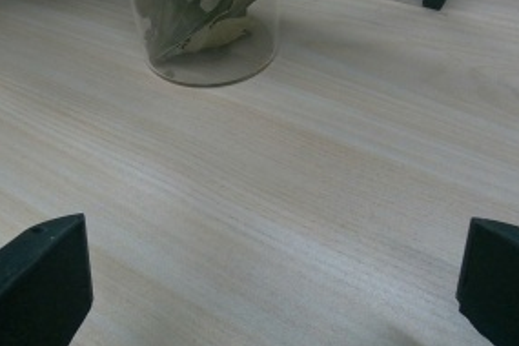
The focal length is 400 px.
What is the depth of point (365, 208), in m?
0.14
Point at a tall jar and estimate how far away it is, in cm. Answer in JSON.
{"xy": [208, 24], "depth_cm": 15.7}
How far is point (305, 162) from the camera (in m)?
0.15
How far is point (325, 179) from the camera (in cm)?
14.3
